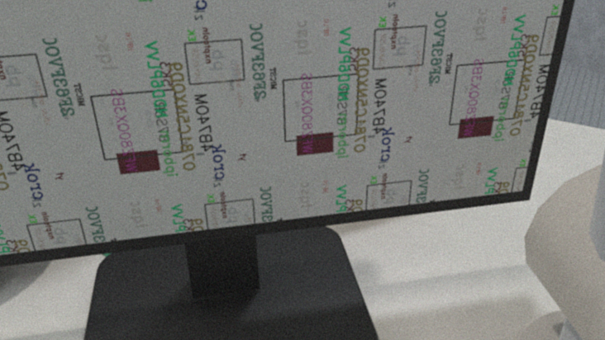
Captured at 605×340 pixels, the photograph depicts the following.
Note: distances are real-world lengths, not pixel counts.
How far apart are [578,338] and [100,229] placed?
32.0 cm

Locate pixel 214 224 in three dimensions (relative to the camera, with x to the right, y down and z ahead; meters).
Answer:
(-0.065, 0.040, 0.427)

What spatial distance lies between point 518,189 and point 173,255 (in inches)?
11.88

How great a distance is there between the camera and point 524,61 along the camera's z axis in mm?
402

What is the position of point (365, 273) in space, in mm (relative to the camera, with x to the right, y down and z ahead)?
(56, 92, 514)

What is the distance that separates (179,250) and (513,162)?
0.978ft

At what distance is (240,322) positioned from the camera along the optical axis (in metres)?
0.45

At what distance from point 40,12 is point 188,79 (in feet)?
0.30

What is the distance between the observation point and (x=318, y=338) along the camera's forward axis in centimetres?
43.7

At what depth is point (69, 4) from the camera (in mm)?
328

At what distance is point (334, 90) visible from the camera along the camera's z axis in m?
0.39

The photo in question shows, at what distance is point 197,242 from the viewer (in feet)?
1.46

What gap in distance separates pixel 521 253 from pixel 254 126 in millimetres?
295

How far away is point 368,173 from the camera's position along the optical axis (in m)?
0.43

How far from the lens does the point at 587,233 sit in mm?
322

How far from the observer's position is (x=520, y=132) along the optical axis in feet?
1.42

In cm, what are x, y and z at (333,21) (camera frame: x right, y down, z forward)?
(2.0, -9.4, 36.2)
